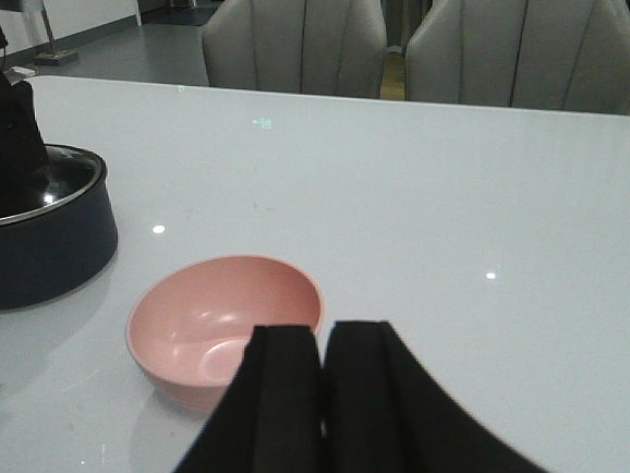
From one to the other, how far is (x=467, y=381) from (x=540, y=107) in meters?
0.914

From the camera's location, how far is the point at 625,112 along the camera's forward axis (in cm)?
101.0

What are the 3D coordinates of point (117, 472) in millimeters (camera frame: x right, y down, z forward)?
(-122, 145, 338)

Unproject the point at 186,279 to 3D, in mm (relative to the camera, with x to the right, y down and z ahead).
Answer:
(-98, 33, 412)

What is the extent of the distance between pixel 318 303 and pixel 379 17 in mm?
935

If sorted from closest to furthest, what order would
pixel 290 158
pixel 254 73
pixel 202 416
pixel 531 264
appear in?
pixel 202 416 → pixel 531 264 → pixel 290 158 → pixel 254 73

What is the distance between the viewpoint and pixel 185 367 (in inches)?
15.25

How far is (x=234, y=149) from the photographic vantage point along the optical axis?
0.746 m

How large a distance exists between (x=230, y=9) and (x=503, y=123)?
2.474 feet

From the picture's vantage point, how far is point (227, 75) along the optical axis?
1.273m

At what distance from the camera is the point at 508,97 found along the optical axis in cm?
116.3

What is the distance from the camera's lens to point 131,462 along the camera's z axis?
34.3 cm

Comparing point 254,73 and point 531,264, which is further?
point 254,73

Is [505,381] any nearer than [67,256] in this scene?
Yes

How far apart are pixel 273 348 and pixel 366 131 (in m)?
0.702

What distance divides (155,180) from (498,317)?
0.445m

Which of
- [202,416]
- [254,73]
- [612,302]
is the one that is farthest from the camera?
[254,73]

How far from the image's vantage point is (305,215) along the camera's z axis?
587 millimetres

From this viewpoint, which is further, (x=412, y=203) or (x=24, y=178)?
(x=412, y=203)

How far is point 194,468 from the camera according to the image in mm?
74

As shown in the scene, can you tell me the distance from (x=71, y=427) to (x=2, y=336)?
132 millimetres

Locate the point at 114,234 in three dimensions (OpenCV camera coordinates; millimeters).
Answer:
(-197, -2, 529)

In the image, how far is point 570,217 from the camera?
0.558 meters
